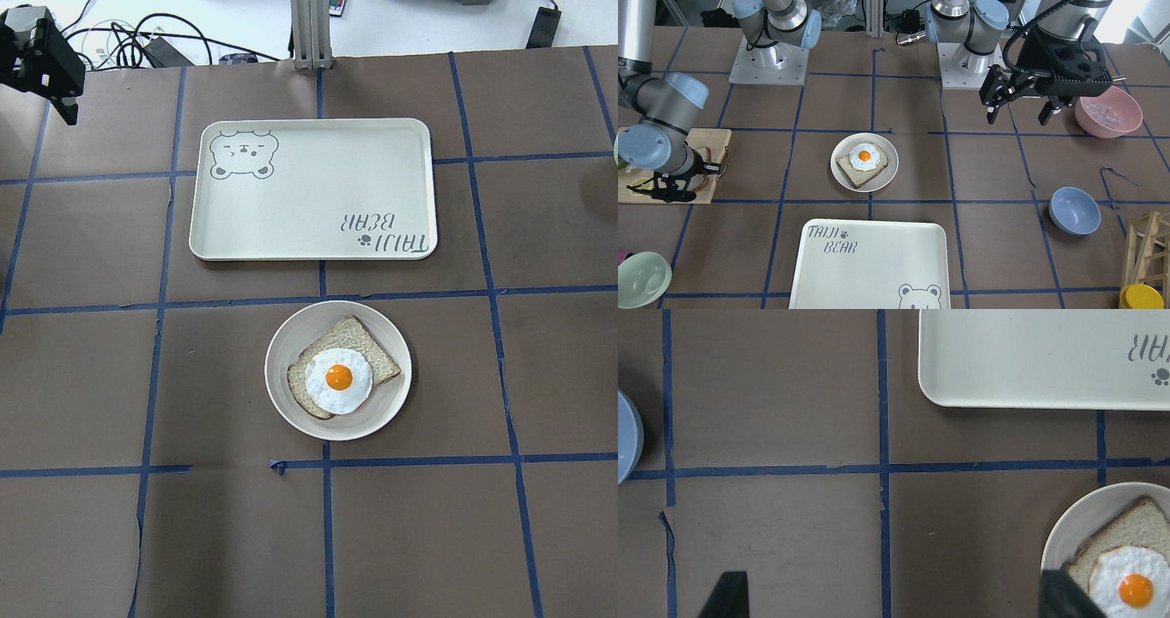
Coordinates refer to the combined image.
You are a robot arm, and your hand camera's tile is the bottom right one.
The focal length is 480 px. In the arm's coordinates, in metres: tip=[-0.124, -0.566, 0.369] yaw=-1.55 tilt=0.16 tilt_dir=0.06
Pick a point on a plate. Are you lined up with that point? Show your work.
Plate: at (1056, 545)
Where the gripper would land: (869, 480)
Gap right in the picture ≈ 0.199 m
Gap up in the picture ≈ -0.073 m
Picture right, in the arm's axes = (cos(yaw), sin(yaw)) = (cos(-1.55), sin(-1.55)) = (0.021, -1.000)
Picture up, in the arm's axes = (-sin(yaw), cos(yaw)) = (1.000, 0.021)
Move = gap right × picture right + gap up × picture up = 0.199 × (0.021, -1.000) + (-0.073) × (1.000, 0.021) = (-0.069, -0.201) m
Target = tip + move = (-0.124, -0.566) + (-0.069, -0.201) = (-0.193, -0.767) m
Distance to move = √((-0.069)² + (-0.201)²) = 0.213 m
Lined up (within 0.02 m)? 0.213 ≥ 0.02, so no
